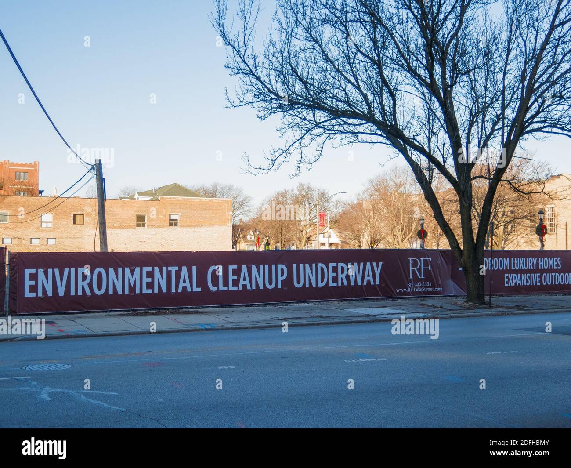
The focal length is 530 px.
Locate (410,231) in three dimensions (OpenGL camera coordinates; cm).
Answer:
(1274, 27, -5412)

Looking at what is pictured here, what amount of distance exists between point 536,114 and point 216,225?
172 ft

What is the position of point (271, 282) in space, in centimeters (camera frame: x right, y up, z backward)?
(-52, -178, -1947)

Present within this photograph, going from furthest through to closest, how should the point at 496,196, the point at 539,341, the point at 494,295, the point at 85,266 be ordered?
the point at 496,196 > the point at 494,295 > the point at 85,266 > the point at 539,341

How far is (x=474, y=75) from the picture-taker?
18.9 metres

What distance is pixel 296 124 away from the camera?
743 inches

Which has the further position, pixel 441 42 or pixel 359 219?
pixel 359 219

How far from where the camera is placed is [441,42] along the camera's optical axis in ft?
61.5

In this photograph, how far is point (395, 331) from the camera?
44.9 ft

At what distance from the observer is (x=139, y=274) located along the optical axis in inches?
684

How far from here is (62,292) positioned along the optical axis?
53.4 ft

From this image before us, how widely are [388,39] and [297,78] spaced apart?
3.56 meters

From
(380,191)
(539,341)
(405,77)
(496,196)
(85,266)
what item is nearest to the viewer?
(539,341)

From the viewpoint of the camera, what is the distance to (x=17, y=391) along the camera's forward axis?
704cm

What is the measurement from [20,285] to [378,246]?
47.7 metres

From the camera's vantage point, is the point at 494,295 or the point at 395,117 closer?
the point at 395,117

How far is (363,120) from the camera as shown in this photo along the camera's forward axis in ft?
61.6

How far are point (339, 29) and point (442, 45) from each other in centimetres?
364

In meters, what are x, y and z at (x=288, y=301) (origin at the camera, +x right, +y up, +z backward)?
(0.11, -2.51, -19.75)

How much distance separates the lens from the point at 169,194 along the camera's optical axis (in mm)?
72500

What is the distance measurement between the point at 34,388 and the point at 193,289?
10954 mm

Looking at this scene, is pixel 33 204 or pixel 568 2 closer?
pixel 568 2

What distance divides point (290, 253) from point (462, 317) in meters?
6.40
